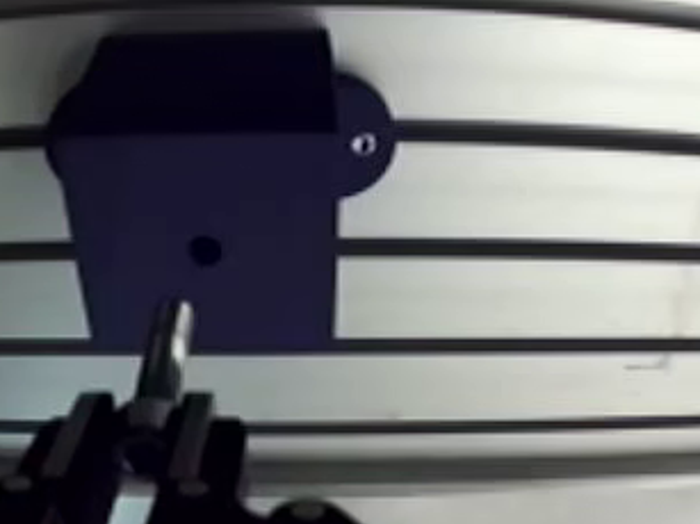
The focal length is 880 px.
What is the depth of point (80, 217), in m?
0.232
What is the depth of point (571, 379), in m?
0.373
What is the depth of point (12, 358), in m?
0.363
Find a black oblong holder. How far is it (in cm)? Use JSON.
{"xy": [213, 133], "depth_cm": 21.7}
